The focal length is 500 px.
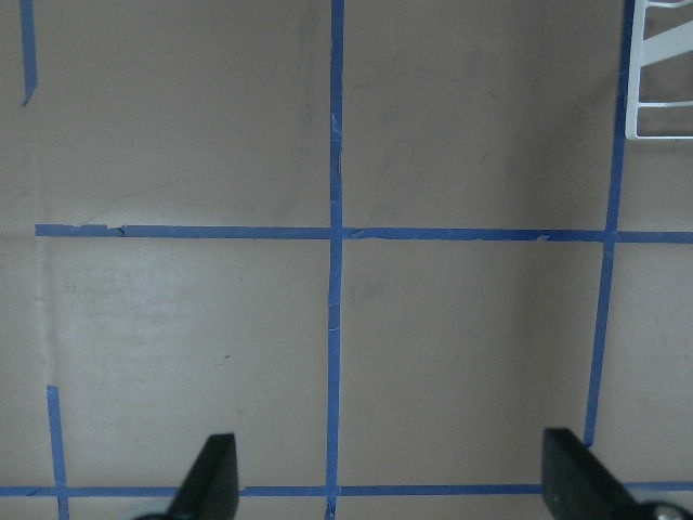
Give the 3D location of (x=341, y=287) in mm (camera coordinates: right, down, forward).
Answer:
(-6, 24, 434)

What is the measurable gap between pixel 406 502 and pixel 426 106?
1.167 ft

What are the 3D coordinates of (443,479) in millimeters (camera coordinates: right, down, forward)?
(88, 203, 467)

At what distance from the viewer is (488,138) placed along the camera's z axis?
41.8 centimetres

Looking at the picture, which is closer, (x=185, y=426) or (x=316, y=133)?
(x=316, y=133)

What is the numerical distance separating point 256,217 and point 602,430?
370 mm

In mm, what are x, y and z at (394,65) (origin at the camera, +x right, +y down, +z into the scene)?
(37, -157, 406)

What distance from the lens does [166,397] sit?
0.44 m

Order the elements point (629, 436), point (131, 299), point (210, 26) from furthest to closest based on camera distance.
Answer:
point (629, 436)
point (131, 299)
point (210, 26)

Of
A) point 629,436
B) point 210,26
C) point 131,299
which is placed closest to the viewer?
point 210,26

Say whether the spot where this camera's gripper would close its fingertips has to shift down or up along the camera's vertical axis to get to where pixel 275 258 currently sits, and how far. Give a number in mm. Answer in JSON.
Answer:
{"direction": "up", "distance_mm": 59}

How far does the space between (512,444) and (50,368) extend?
41.8 centimetres

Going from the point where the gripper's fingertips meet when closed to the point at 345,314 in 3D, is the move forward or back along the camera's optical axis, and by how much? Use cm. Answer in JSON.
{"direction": "forward", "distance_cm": 27.8}

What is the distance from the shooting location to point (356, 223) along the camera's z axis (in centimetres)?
42.5

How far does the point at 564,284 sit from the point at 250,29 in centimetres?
33.8

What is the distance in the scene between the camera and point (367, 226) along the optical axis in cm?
42.6

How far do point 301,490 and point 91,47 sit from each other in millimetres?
417

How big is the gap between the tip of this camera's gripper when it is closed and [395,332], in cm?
28.4

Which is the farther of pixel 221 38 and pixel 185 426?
pixel 185 426

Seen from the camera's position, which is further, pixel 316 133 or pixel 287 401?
pixel 287 401

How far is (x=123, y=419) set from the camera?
0.45 meters

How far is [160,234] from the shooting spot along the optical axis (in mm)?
421

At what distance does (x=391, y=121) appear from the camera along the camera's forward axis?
413 millimetres

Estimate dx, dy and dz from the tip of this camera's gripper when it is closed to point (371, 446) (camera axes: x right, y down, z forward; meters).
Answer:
(0.009, 0.113, 0.299)

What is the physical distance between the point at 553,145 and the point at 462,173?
0.08m

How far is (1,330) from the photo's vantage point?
0.43 m

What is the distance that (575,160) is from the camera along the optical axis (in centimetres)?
42.4
